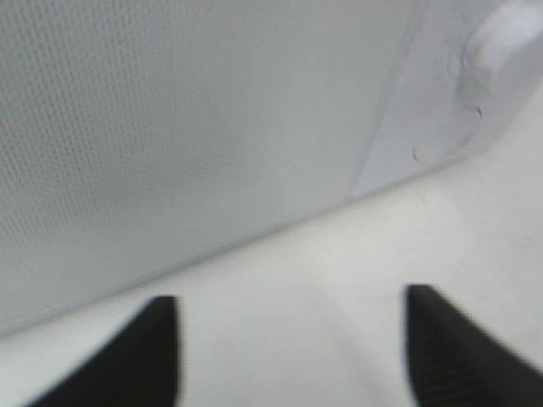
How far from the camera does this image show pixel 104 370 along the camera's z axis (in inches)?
3.56

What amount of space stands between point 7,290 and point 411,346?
13.6 cm

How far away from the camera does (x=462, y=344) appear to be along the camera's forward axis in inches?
3.64

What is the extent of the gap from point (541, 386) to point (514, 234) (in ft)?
0.75

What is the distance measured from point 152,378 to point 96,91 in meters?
0.07

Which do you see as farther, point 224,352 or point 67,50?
point 224,352

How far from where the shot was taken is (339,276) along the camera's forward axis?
0.28 meters

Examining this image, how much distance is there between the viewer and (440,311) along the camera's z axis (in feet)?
0.34

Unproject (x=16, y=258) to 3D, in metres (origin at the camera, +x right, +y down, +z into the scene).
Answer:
(-0.076, 0.016, 0.184)

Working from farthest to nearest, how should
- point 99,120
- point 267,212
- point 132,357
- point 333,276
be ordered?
point 333,276 → point 267,212 → point 99,120 → point 132,357

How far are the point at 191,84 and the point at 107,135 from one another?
0.03 m

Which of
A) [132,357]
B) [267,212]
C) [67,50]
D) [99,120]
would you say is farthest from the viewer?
[267,212]

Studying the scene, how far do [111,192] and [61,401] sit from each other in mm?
102

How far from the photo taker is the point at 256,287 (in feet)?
0.89

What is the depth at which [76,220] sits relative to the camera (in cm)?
18.2

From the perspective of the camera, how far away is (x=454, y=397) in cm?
9.4

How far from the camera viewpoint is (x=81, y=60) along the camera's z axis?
13.4 centimetres

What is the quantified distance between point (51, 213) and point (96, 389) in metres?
0.10

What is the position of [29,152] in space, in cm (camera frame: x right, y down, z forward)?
(-5.9, -1.3, 15.0)

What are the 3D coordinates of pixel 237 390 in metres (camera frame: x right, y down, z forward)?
(-0.013, 0.075, 0.246)

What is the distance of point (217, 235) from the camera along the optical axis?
0.23m

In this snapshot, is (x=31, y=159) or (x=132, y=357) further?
(x=31, y=159)

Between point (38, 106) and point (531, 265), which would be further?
point (531, 265)
